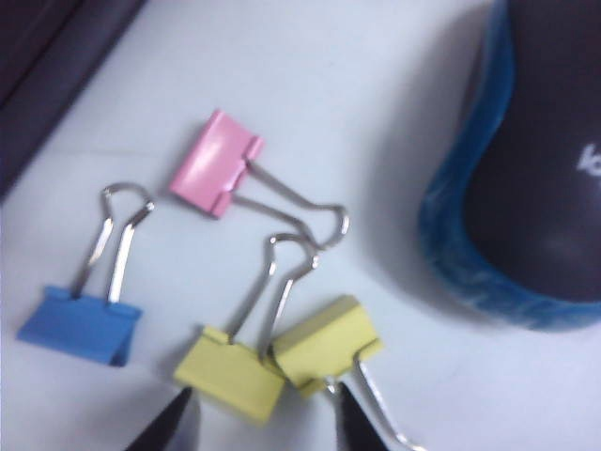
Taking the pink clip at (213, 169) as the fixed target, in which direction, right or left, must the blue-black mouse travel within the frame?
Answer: left
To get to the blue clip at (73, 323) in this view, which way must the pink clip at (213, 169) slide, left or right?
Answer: left
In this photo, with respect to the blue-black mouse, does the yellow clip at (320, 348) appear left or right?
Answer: left
